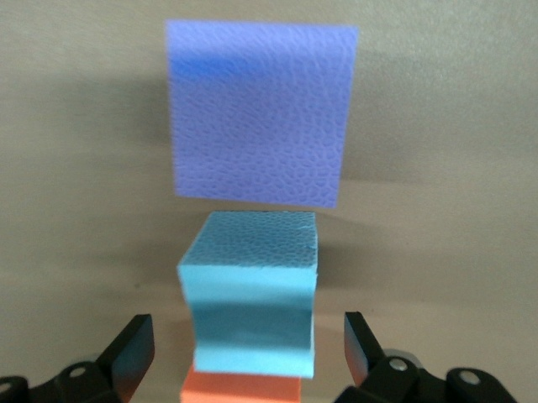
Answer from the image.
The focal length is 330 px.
What width must the gripper clear to close on the purple block at (x=261, y=91)?
=> 3.7 in
Which would the camera see as farther away: the purple block at (x=261, y=91) or the blue block at (x=247, y=270)?
=> the purple block
How wide does the blue block at (x=247, y=270) measure?
=> 2.4 in
How much distance lies between the orange block at (x=203, y=386) and the blue block at (x=247, y=270), point to point?
=> 3.3 in
Give me a length estimate for the blue block at (x=247, y=270).
=> 3.3 in
